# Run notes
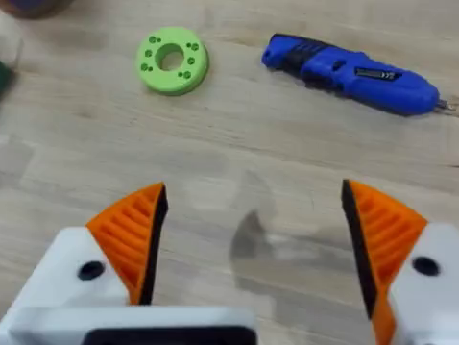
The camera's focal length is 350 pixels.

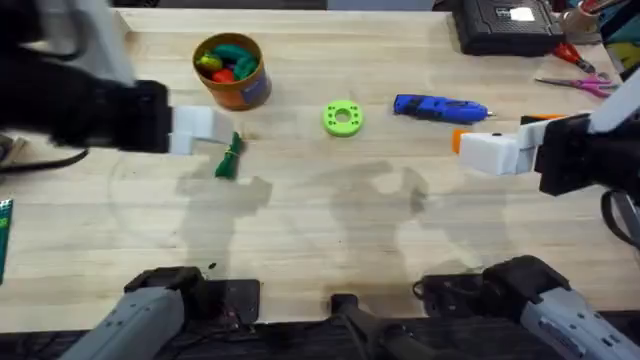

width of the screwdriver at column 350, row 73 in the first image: 0.052 m
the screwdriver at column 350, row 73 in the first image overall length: 0.222 m
